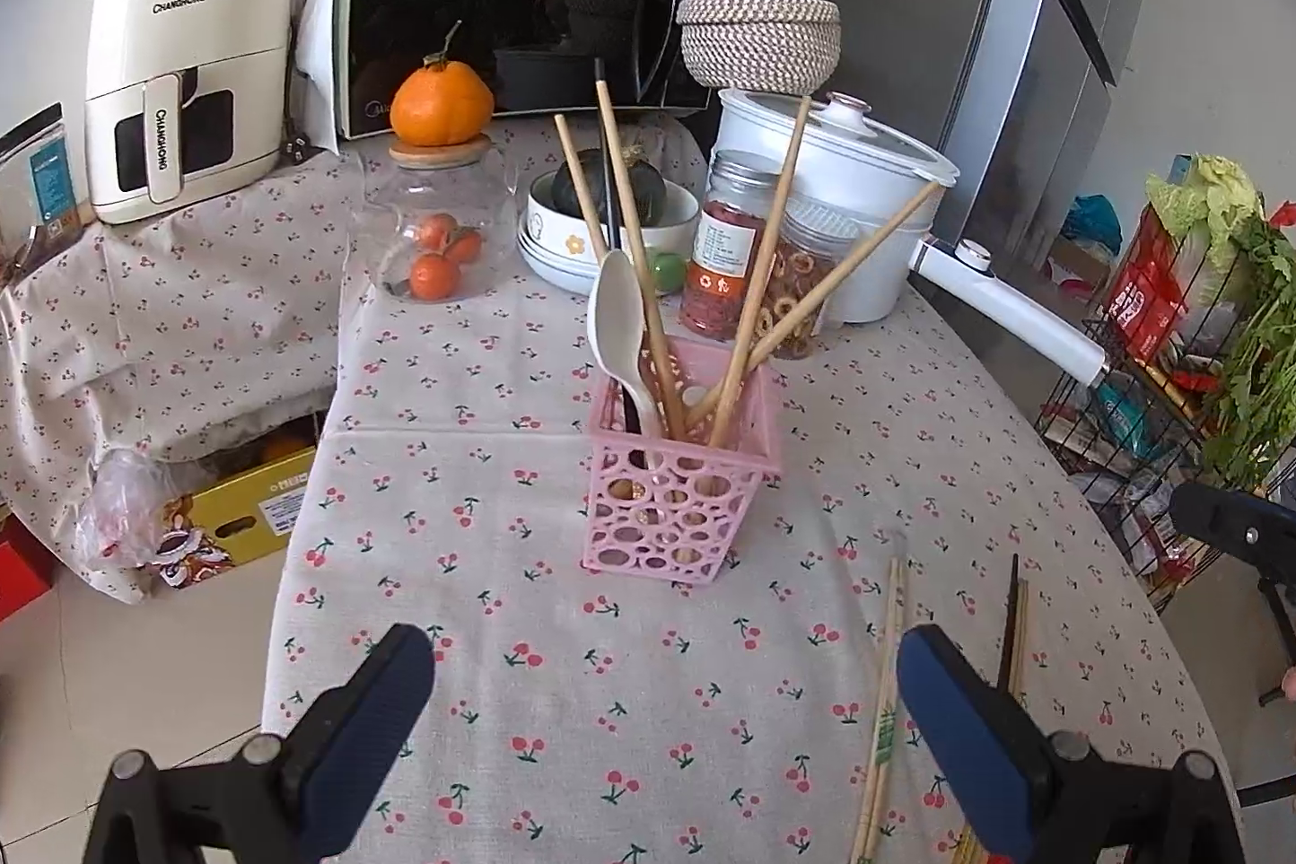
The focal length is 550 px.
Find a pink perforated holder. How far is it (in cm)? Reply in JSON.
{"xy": [669, 519], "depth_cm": 24.5}
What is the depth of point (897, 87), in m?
0.547
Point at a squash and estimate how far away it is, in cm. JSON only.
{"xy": [441, 105], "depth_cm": 31.1}
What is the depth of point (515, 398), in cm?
35.1
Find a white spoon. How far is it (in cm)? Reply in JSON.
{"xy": [615, 304], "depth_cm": 21.5}
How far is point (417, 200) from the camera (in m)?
0.355
